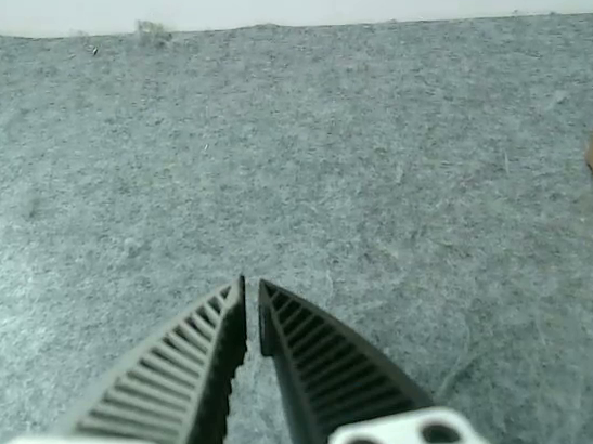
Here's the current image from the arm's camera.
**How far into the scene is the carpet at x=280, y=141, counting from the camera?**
12 inches

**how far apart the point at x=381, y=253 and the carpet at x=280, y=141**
4 inches

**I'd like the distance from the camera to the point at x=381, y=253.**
10 inches

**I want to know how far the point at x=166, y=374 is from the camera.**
4 inches

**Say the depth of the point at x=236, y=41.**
15 inches

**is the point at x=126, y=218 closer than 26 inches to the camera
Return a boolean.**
True

